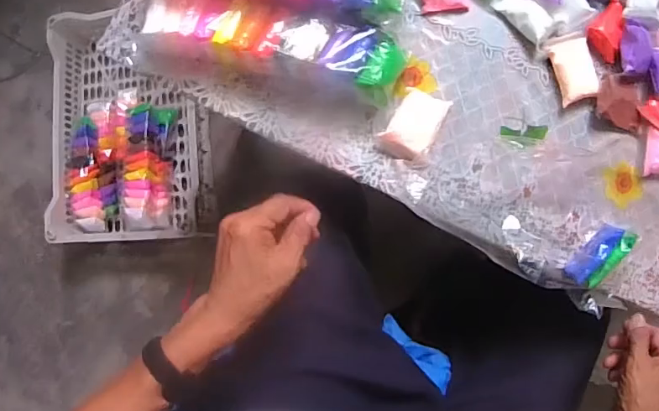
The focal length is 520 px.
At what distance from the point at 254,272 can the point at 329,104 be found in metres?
0.18

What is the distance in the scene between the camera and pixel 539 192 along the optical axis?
0.48 meters

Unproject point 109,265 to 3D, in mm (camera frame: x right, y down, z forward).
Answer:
(-506, 155, 1129)

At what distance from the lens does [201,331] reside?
0.41 metres

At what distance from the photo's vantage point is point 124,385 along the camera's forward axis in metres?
0.40

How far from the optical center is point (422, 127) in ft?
1.59

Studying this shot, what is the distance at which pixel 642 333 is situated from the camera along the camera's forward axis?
0.45 meters

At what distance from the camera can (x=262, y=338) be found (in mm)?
540

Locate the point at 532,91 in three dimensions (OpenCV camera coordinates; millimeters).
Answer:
(204, -107, 481)

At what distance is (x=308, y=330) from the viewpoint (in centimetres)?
52.9

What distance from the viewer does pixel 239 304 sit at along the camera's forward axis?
1.353ft

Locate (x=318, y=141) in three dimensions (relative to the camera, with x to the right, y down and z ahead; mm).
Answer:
(-11, -62, 500)

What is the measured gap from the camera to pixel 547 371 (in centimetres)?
55.9
